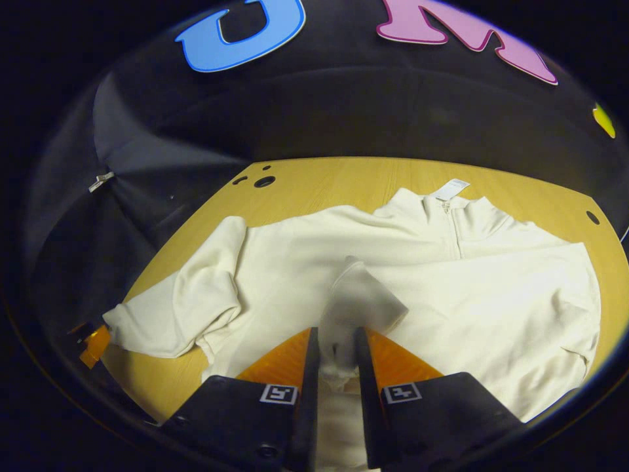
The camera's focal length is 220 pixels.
more distant of point (192,373) / the table seen at (321,180): the table seen at (321,180)
more distant of point (339,81) / point (449,265): point (339,81)
more distant of point (370,96) / point (332,254): point (370,96)
distance from camera to point (435,231): 261 mm
